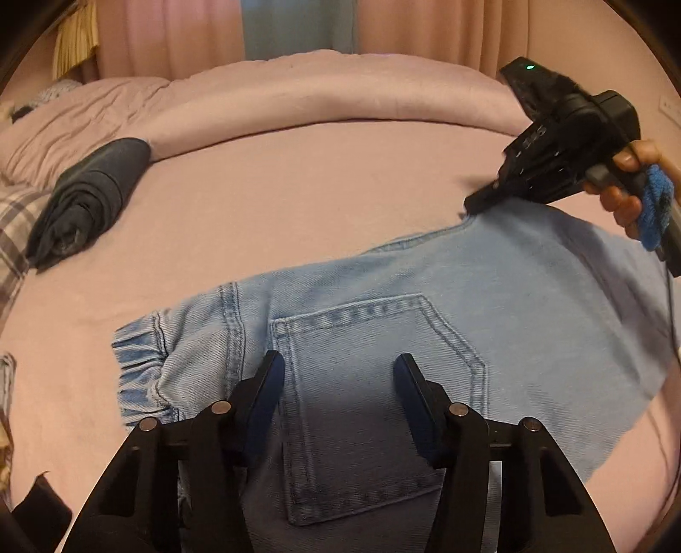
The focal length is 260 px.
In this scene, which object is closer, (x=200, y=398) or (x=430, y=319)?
(x=200, y=398)

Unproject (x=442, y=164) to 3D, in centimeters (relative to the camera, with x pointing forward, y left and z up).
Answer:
(26.5, -12.1, 14.7)

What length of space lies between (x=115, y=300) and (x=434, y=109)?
0.50 meters

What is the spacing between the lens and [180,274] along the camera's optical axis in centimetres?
17.0

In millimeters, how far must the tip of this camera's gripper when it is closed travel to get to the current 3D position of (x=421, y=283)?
60

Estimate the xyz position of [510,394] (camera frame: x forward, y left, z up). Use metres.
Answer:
(0.101, -0.083, -0.050)

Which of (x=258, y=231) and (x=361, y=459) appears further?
(x=258, y=231)

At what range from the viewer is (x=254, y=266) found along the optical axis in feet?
0.56

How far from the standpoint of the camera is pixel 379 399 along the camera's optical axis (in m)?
0.10

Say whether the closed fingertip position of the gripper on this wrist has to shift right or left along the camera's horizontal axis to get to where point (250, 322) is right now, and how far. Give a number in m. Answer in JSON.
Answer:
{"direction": "left", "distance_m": 0.041}

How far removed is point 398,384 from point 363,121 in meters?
0.40

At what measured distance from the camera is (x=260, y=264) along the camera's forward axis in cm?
17.2

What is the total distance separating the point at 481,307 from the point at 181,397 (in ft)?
0.51

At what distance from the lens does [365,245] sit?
0.18 m

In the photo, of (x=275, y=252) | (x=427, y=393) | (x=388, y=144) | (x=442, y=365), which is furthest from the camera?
(x=388, y=144)

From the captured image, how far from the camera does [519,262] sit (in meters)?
0.15

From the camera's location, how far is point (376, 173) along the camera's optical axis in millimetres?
245

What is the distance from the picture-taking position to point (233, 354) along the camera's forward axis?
0.10 meters

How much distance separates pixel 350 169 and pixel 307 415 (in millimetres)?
233

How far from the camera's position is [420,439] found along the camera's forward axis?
0.07m

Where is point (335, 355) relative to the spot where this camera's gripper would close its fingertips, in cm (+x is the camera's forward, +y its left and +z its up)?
(-1.7, 0.2, 0.6)

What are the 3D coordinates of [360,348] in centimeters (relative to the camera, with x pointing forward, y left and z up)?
(11.6, -1.0, -2.6)

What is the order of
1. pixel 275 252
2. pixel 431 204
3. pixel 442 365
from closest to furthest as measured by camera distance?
pixel 442 365 → pixel 275 252 → pixel 431 204

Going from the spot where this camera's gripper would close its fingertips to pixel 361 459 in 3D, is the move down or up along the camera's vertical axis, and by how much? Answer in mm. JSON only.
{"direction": "down", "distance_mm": 32}

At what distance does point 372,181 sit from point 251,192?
0.12m

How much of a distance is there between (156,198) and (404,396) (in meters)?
0.33

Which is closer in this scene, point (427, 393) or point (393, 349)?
point (427, 393)
